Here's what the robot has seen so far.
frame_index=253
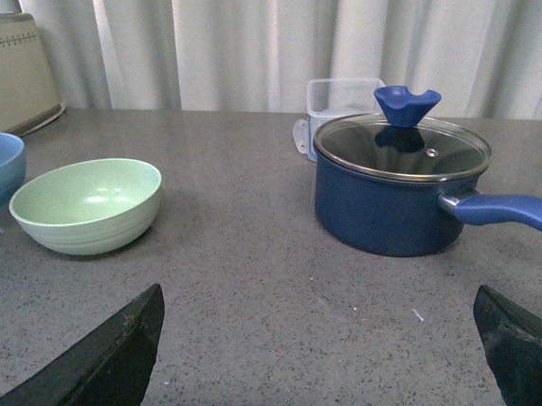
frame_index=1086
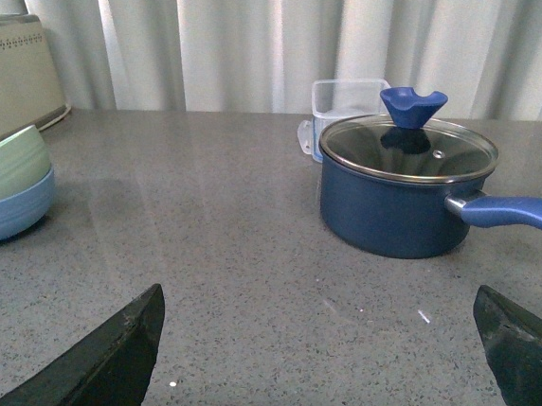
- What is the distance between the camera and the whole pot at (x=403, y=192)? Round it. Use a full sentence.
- From where the picture was taken, the whole pot at (x=403, y=192) is about 32 cm away.
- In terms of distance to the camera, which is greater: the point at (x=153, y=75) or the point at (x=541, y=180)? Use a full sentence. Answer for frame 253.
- Between the point at (x=153, y=75) and the point at (x=541, y=180), the more distant from the lens is the point at (x=153, y=75).
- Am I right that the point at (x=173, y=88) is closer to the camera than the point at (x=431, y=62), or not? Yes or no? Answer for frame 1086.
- no
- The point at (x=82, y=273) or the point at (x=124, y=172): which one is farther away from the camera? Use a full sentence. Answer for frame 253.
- Of the point at (x=82, y=273) and the point at (x=124, y=172), the one farther from the camera is the point at (x=124, y=172).
